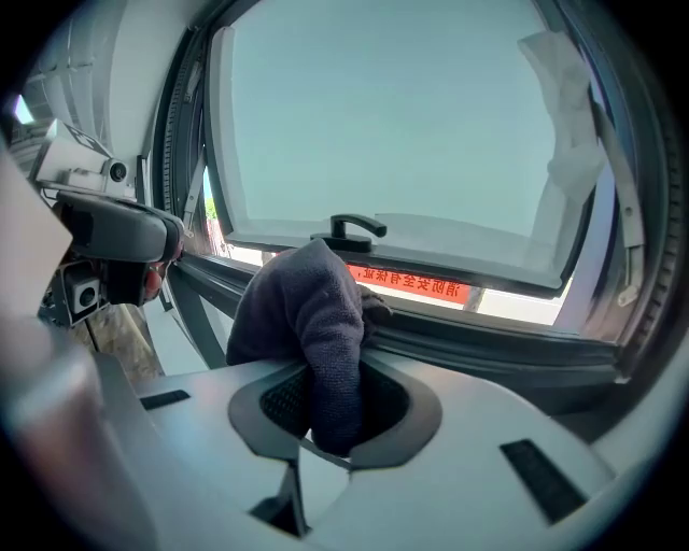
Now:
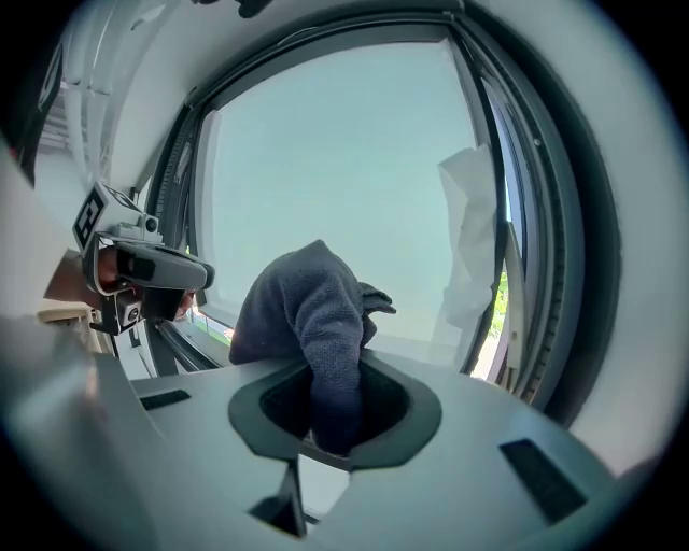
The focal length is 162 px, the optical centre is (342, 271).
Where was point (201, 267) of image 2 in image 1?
moved
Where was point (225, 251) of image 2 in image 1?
[253, 158]
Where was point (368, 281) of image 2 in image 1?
[459, 151]
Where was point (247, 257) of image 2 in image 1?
[283, 154]
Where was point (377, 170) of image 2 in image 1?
out of view
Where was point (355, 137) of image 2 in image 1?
out of view
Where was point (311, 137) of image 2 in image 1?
out of view
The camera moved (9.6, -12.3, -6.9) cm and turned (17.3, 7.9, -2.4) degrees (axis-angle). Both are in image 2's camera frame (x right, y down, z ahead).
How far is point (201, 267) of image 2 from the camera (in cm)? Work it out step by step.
In image 1: it moved, so can't triangulate
Estimated depth ≈ 12.4 cm
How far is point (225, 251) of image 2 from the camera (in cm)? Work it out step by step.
In image 1: (253, 158)
Lens distortion: too large to triangulate
Estimated depth ≈ 42.7 cm
